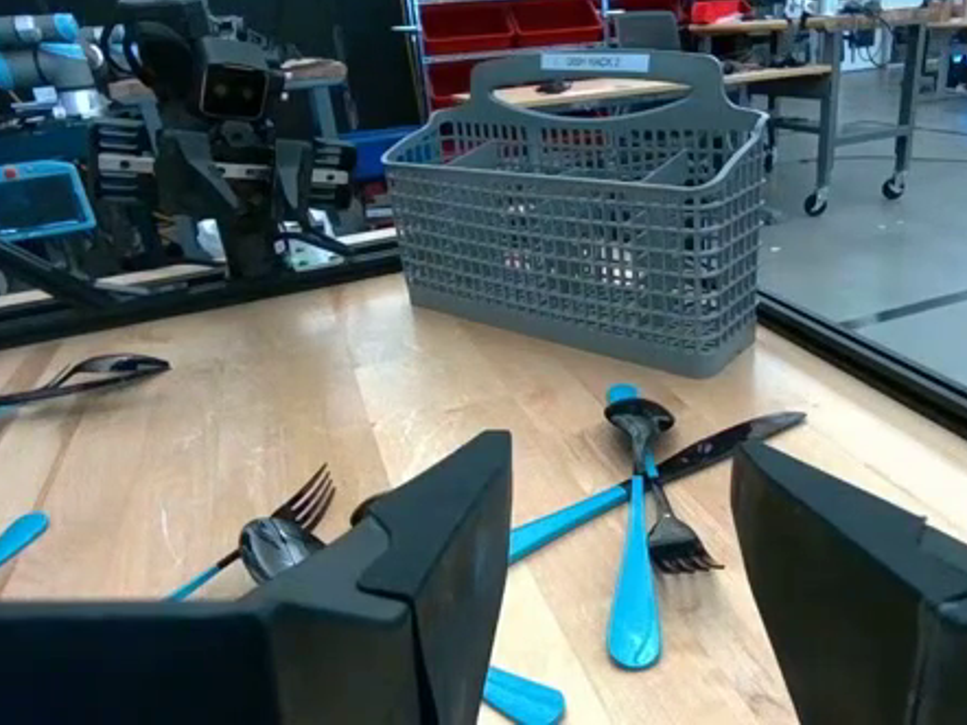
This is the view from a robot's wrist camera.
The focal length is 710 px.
Operator: If the end effector should aim straight at the fork at [318, 498], what in-plane move is needed? Roughly is fine.
Robot: Left by 0.14 m, down by 0.16 m.
Operator: what's the side-to-side gap from the fingers to the light-blue handle at [25, 528]
Roughly is fine.
Robot: Left by 0.30 m.
Operator: How far sideways must you move the gripper to be aligned with the blue handle at [510, 691]? Roughly is fine.
Robot: Left by 0.03 m.
Operator: Homework: in the wrist camera image, how far above or below the gripper axis is the blue handle at [510, 691]? Roughly is fine.
Robot: Down by 0.16 m.
Operator: left shift needed to align gripper with the knife at [537, 531]? True or false?
Robot: True.
